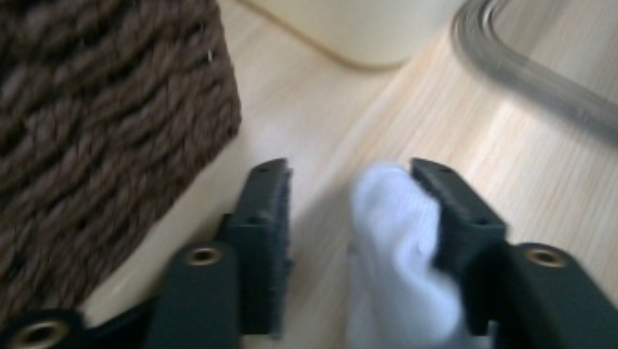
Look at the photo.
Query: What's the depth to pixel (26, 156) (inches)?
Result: About 3.0 in.
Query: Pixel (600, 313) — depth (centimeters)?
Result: Approximately 5.5 cm.
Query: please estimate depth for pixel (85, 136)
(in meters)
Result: It's 0.086 m away.
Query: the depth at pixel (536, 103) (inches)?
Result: 6.0 in or so.
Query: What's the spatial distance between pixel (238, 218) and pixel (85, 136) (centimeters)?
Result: They're about 4.0 cm apart.
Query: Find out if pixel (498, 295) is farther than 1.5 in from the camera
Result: yes
